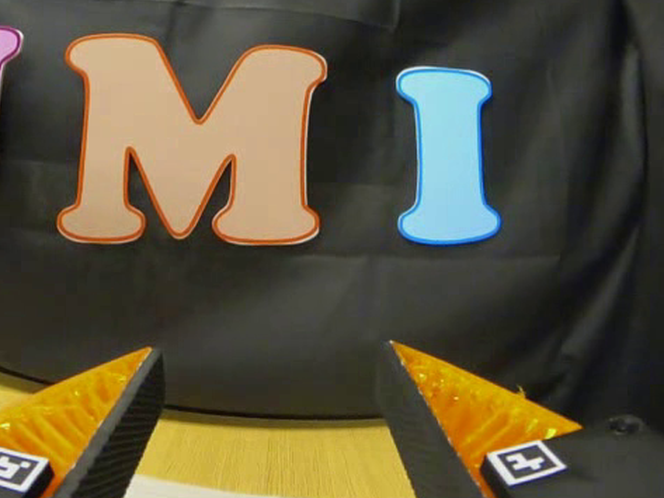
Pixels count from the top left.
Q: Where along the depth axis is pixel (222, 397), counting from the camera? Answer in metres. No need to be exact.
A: 0.67 metres
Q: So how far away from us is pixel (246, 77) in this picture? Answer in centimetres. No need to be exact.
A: 59 centimetres
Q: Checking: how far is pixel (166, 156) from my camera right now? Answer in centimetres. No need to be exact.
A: 57 centimetres
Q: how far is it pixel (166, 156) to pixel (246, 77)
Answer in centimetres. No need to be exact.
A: 18 centimetres
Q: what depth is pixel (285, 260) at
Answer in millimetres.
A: 659 millimetres
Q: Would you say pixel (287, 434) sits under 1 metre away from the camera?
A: yes
